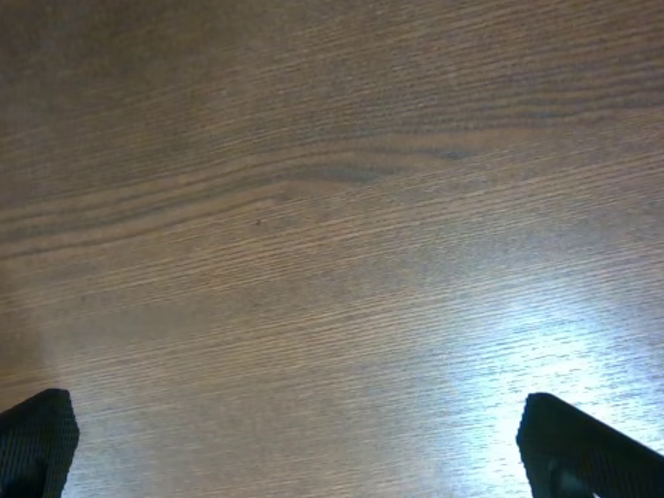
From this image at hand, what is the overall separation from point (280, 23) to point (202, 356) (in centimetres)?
18.9

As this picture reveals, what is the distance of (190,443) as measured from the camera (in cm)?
27.3

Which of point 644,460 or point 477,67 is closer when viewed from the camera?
point 644,460

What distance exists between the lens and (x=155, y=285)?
0.257 meters

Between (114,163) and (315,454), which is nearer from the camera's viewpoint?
(114,163)

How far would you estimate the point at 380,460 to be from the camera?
0.277 m

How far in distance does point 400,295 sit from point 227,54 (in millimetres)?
161

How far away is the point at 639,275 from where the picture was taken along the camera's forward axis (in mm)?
263

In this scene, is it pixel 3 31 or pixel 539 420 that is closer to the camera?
pixel 539 420

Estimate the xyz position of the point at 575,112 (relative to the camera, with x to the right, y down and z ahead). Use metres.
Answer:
(0.127, -0.071, 0.249)

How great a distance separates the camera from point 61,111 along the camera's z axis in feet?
0.790

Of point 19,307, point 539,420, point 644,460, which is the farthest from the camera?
point 19,307

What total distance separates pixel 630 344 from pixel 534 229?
0.285 feet

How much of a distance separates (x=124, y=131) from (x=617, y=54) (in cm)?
26.2

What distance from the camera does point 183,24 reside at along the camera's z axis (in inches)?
9.30

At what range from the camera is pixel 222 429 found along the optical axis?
0.272 m

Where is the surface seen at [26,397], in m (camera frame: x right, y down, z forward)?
(-0.187, 0.091, 0.266)

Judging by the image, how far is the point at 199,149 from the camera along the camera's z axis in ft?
0.808

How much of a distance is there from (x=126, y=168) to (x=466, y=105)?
0.611 ft

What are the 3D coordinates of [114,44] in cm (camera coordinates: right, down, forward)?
(-11.7, -11.0, 23.7)

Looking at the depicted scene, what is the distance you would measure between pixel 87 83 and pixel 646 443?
1.234 ft

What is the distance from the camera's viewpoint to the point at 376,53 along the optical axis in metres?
0.242

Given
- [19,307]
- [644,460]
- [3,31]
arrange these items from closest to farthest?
[644,460] → [3,31] → [19,307]
